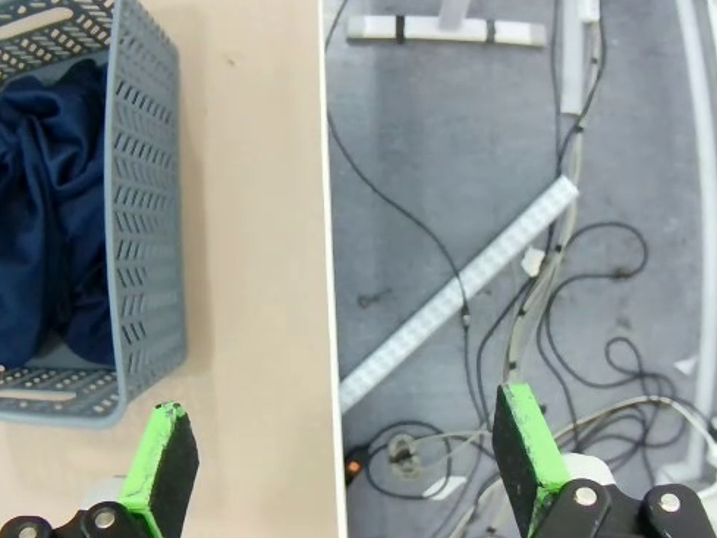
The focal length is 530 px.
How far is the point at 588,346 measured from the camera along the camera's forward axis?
1242 mm

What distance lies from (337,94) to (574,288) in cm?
75.7

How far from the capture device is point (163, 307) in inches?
14.84

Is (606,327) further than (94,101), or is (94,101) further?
(606,327)

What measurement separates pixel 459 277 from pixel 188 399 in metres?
0.929

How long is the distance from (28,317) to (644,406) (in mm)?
1371

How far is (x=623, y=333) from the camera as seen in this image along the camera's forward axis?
123.3 cm

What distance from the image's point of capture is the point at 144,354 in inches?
12.99

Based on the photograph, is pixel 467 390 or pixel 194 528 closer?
pixel 194 528

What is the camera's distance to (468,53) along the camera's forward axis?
125.7cm

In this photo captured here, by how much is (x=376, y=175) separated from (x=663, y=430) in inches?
39.94

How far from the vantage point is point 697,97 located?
3.914 ft

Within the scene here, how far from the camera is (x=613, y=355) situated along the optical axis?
1.235 m

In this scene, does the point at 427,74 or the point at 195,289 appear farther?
the point at 427,74

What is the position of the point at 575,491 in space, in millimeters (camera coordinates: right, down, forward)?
(43, 44, 93)

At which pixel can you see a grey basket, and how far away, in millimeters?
(154,223), 366 millimeters

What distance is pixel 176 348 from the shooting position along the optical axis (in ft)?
1.302

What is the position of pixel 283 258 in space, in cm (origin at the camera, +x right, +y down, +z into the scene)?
(-6.0, -0.8, 42.2)
